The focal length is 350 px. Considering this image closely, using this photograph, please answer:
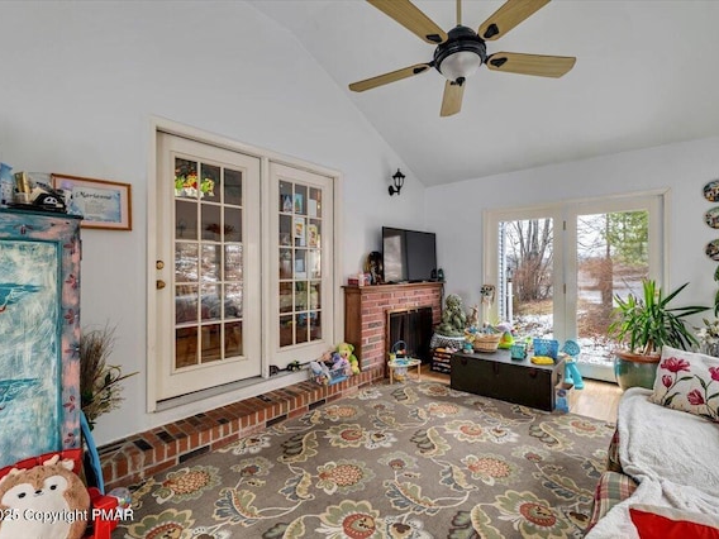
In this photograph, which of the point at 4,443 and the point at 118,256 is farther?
the point at 118,256

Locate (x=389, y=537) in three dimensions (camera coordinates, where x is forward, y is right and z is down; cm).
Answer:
(153, 14, 119)

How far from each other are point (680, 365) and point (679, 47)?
2255 millimetres

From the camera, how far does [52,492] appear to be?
1263 mm

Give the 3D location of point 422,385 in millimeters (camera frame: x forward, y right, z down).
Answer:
(3470, 643, 1172)

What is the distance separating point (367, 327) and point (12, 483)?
2.65 metres

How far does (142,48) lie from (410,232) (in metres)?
2.99

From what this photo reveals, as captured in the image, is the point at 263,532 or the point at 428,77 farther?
the point at 428,77

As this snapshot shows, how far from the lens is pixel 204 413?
8.38ft

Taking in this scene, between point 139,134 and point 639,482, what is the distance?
10.4 feet

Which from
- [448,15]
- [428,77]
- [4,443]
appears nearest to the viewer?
[4,443]

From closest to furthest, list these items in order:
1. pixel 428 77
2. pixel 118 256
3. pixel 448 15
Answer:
pixel 118 256
pixel 448 15
pixel 428 77

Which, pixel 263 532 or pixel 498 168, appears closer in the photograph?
pixel 263 532

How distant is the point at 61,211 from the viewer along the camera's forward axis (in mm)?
1469

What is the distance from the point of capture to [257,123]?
293 cm

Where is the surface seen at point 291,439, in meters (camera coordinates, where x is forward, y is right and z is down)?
(2.44, -0.46, 1.19)

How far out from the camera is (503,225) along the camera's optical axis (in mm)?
4252

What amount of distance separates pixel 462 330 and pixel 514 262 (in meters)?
1.06

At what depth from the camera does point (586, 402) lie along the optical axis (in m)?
2.96

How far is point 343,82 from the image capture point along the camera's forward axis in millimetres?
3545

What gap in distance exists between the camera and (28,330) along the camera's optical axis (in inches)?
53.7

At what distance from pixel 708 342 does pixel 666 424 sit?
1.82m

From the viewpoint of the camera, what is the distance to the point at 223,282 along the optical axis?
2802mm
